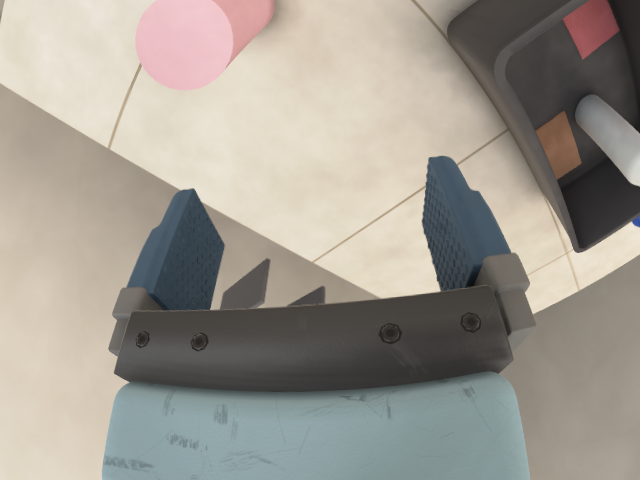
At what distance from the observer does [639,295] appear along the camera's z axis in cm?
90.2

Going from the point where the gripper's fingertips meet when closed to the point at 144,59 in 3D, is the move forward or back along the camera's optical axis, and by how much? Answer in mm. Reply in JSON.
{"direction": "forward", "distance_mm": 35}

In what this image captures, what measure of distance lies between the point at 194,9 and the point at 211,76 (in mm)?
49

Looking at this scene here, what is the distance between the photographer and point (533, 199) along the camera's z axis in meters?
0.484

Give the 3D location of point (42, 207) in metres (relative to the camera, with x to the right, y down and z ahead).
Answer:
(-0.791, -0.093, 0.632)

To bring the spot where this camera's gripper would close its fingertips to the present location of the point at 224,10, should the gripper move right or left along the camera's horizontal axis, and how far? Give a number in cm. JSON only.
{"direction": "left", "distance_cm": 5.6}

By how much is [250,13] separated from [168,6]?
0.238 feet

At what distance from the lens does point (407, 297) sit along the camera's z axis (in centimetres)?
6.6

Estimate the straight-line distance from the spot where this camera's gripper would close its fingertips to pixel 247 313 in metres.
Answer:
0.070

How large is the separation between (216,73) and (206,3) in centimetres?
5.0

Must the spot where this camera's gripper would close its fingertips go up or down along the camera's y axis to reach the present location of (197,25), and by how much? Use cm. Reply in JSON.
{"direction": "up", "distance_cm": 12.0}

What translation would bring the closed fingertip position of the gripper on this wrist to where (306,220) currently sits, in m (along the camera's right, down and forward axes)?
(-0.021, -0.020, 0.417)

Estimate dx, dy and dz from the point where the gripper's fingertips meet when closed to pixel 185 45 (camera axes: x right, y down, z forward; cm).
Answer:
(-8.5, -11.2, 3.1)

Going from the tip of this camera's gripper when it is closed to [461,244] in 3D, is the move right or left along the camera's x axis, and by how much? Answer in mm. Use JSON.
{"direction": "right", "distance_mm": 45}

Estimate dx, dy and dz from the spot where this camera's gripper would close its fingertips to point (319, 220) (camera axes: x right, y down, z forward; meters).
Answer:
(0.002, -0.020, 0.416)

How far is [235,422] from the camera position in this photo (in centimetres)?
5.2

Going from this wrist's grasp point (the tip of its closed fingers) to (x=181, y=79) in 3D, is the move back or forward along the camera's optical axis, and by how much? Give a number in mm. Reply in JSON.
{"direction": "forward", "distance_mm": 50}

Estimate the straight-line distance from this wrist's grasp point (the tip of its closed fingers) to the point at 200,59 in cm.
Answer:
13.5

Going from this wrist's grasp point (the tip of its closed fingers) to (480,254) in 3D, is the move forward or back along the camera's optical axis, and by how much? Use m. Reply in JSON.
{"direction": "back", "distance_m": 0.052}

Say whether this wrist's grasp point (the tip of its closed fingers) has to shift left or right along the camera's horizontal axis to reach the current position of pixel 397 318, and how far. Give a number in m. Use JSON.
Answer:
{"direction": "right", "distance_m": 0.019}
